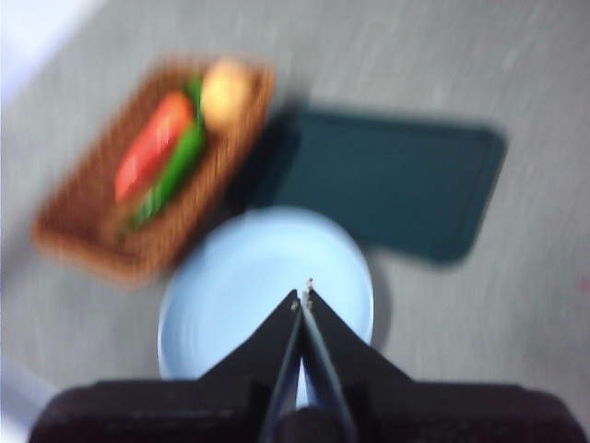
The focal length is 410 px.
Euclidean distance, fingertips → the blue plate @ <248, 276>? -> 30.0 cm
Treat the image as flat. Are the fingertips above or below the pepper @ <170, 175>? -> below
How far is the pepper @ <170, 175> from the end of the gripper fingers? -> 39.9 cm
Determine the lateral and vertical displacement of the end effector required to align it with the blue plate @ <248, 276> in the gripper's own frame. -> 5.5 cm left, 13.1 cm down
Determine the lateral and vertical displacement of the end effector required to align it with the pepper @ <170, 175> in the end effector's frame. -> 15.3 cm left, 5.5 cm down
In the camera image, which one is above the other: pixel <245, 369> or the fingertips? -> the fingertips
